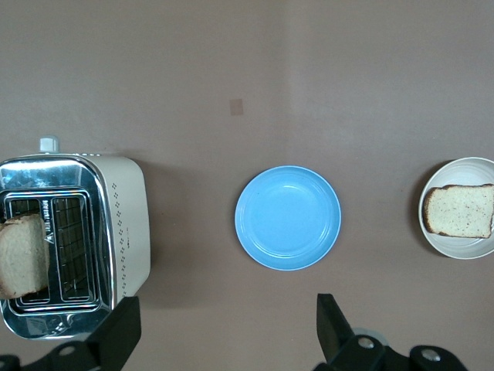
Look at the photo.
Q: After flipping this image so left swaps with right, is the toaster on the left or right?
A: Right.
Q: Is the statement 'the toaster is to the left of the gripper, as the camera sees it' true or false?
A: True.
